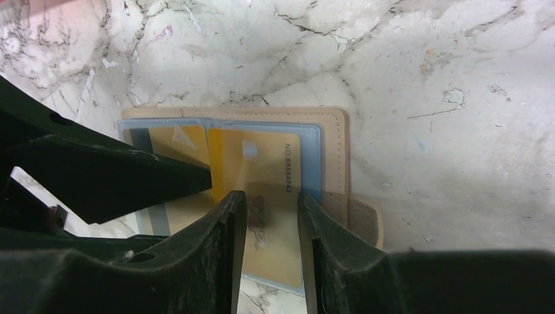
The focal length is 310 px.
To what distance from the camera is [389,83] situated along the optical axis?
0.394 feet

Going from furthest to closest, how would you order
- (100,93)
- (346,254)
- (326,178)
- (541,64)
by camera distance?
(100,93) > (326,178) > (541,64) > (346,254)

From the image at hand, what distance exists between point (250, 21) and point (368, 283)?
135 millimetres

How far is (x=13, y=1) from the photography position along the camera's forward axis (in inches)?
10.09

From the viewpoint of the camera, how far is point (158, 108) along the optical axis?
7.74 inches

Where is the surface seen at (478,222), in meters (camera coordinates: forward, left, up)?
(0.117, -0.078, -0.025)

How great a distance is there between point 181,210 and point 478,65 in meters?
0.174

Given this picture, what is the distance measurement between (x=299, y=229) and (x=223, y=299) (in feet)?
0.175

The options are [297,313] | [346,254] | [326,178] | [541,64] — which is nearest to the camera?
[346,254]

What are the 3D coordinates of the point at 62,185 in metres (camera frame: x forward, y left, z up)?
(0.152, 0.105, -0.014)

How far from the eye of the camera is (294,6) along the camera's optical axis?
0.132 meters

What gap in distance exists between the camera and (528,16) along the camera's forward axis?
0.306 feet

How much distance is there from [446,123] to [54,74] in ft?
0.949

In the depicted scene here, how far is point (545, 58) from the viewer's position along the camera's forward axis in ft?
0.308

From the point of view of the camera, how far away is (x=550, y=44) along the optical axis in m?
0.092

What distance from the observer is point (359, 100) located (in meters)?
0.128

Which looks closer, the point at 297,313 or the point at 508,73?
the point at 508,73

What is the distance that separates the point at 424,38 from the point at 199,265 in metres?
0.105

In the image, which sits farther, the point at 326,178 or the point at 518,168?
the point at 326,178

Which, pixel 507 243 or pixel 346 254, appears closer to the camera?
pixel 346 254

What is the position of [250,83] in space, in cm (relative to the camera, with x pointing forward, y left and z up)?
(15.5, 1.3, 3.7)

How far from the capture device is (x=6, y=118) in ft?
0.407
